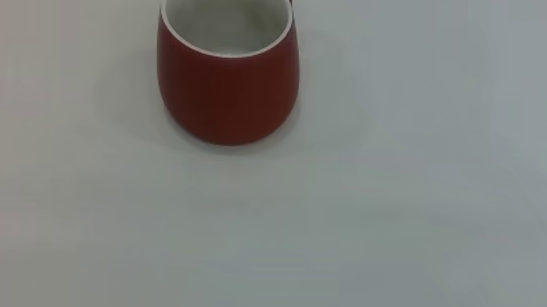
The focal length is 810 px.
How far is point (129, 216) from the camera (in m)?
0.523
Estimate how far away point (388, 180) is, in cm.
55.1
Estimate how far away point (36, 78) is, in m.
0.571
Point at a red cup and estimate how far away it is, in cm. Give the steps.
Location: (228, 62)
Edge pixels: (156, 60), (298, 53)
Size in the image = √((298 - 156)² + (60 - 53)²) = 142 px
Real size ≈ 9.1 cm
Distance = focal length · real size / size in the image = 810 · 9.1 / 142 = 51.9 cm
